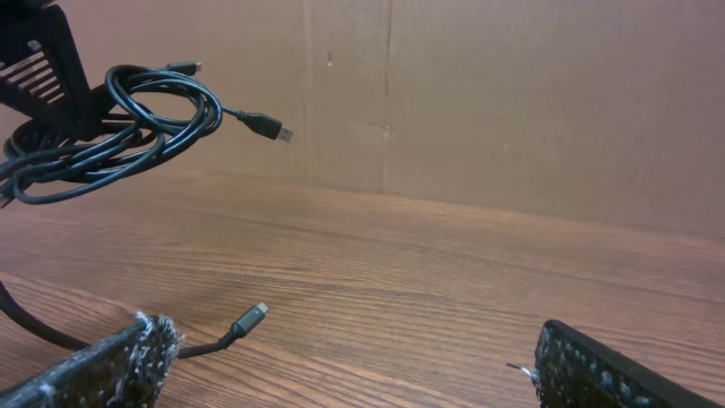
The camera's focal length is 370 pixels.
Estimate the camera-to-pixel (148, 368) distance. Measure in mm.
81 mm
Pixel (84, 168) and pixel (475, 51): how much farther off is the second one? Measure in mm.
329 mm
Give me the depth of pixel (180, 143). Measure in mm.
233 mm
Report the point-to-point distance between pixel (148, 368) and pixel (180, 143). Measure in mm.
182 mm
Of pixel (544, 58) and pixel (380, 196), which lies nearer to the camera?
Pixel (544, 58)
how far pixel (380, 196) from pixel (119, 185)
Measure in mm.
492 mm
